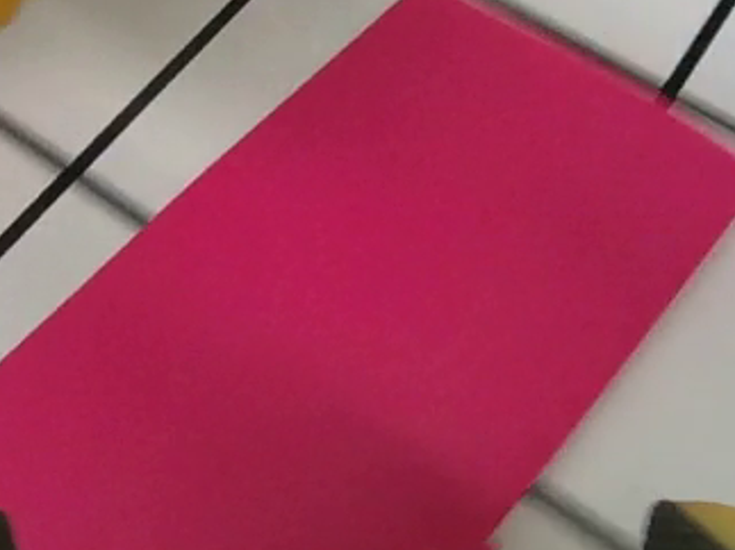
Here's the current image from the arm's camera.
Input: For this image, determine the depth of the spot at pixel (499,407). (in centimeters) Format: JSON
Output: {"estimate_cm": 18.3}
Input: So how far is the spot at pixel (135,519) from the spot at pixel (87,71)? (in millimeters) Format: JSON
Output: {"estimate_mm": 105}
